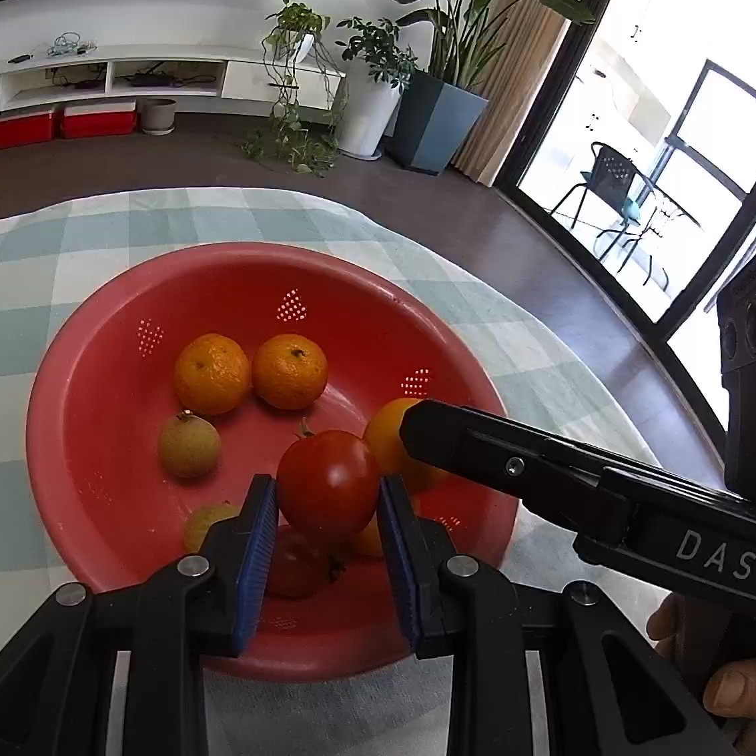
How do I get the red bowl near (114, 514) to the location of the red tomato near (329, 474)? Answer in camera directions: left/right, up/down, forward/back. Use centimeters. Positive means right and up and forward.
7.7, 2.2, -2.0
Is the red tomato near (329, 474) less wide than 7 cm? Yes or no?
yes
